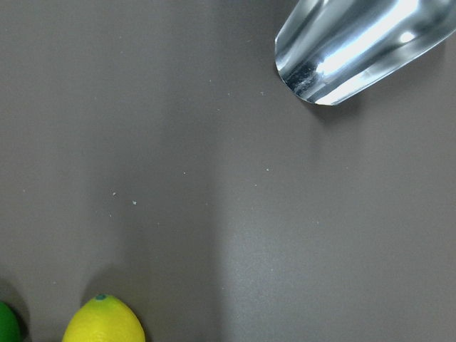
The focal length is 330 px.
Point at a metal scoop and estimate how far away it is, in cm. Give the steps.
Pixel: (338, 46)
Edges: (275, 52), (425, 52)
Size in pixels = 425 - 275 = 150 px
True size: about 10.7 cm
Depth = focal length * true size / size in pixels = 330 * 10.7 / 150 = 23.5 cm
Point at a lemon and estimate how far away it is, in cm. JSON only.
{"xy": [105, 320], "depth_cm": 25.8}
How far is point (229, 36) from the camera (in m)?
0.270
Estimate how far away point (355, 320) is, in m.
0.291
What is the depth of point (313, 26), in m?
0.246
